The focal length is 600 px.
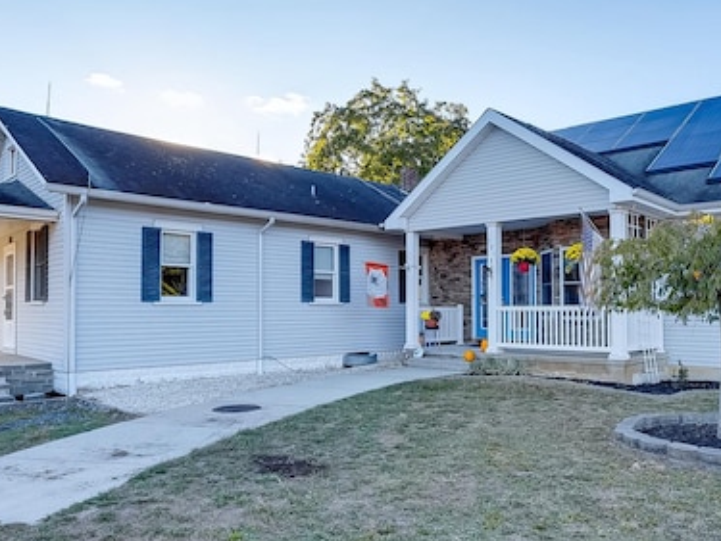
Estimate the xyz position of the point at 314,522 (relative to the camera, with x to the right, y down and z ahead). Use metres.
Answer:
(-0.30, 1.71, 4.06)

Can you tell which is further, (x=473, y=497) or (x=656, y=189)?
(x=656, y=189)

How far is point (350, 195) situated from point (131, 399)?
8.15m

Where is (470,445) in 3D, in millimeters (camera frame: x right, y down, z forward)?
(1140, 1804, 5977)

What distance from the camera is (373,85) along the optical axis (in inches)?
1193

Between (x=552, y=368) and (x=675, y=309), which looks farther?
(x=552, y=368)

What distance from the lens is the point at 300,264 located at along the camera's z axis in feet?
44.5

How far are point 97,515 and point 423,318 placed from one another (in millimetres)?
10281

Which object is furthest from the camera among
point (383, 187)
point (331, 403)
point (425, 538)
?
point (383, 187)

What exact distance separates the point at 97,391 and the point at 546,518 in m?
8.88

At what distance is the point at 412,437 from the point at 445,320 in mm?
8363

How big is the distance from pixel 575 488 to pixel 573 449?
122 cm

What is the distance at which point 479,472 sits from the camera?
5051 mm

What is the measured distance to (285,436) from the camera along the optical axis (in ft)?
22.0

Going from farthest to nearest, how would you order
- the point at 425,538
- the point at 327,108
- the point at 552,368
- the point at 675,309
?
the point at 327,108 → the point at 552,368 → the point at 675,309 → the point at 425,538

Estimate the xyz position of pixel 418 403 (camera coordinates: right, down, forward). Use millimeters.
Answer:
(841, 1883, 8361)

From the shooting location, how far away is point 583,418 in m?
7.03

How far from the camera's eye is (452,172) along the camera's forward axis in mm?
12502

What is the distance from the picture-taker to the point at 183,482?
5.19 metres

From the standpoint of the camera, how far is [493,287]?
11.5 meters

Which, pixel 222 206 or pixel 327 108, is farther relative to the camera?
pixel 327 108

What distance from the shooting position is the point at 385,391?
9.43 metres

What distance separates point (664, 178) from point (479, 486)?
9580mm
